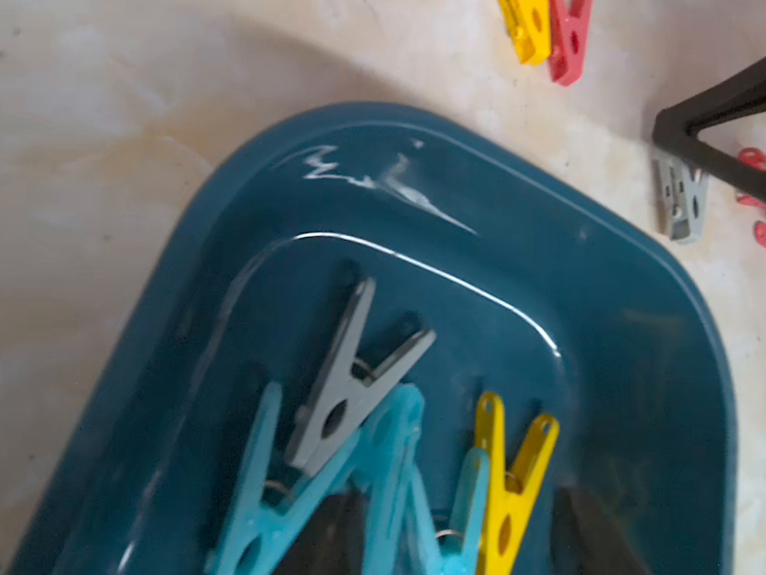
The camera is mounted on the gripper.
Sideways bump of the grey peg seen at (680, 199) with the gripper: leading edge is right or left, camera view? right
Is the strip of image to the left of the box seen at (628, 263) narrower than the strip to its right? no
